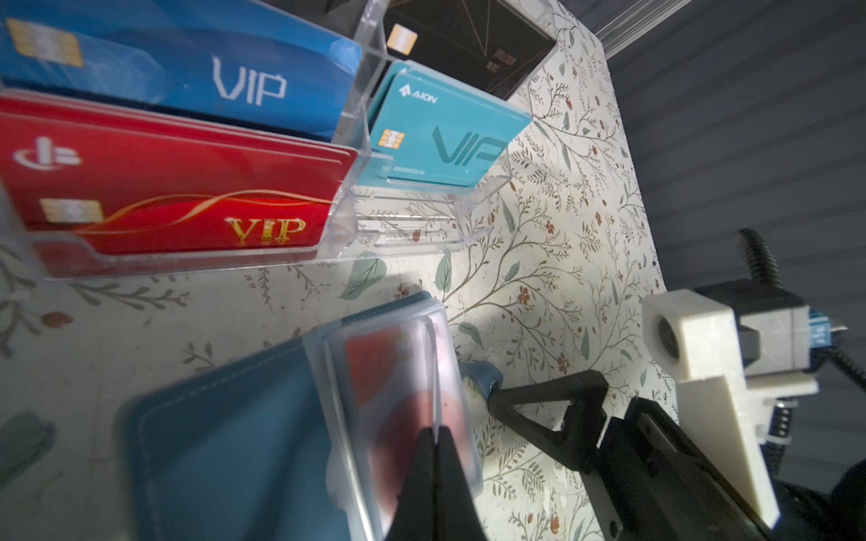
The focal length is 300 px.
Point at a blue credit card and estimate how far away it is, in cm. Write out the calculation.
Location: (443, 128)
Endpoints: (420, 182), (462, 83)
Size in pixels = √((462 − 420)² + (182 − 83)²) = 108 px
Physical size ≈ 5.2 cm
Depth = focal length × physical size / size in pixels = 300 × 5.2 / 108 = 14.4 cm
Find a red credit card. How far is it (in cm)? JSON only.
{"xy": [149, 183], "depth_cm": 9.2}
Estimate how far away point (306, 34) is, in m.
0.10
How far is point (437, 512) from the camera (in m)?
0.06
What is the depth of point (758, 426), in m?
0.12
